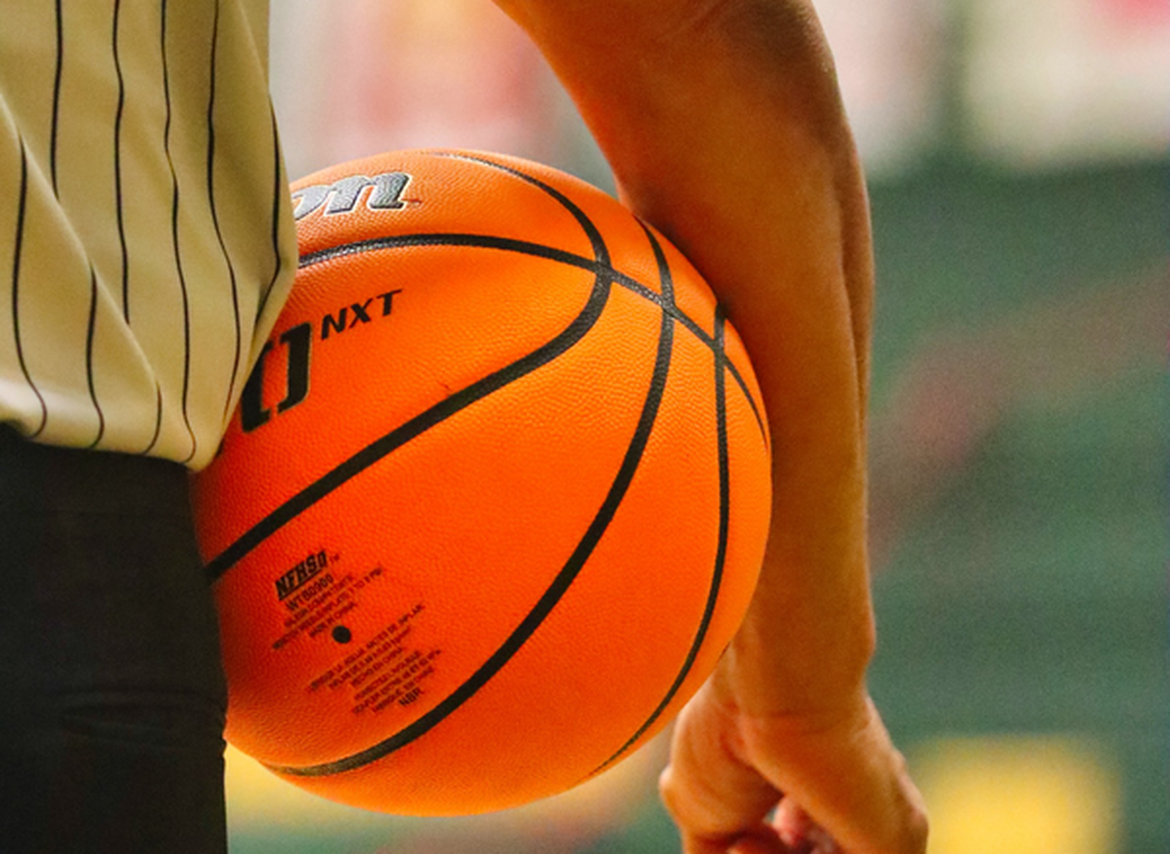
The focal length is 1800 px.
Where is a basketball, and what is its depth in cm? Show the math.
Position in the image: (480, 492)
Endpoints: (416, 814), (545, 170)
Span in the image = sqrt((545 - 416)^2 + (814 - 170)^2) = 657 px
Physical span: about 23.6 cm
Distance = focal length * physical span / span in the image = 1800 * 23.6 / 657 = 64.7 cm
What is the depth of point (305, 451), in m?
0.629
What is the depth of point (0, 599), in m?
0.521
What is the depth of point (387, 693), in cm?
63.2
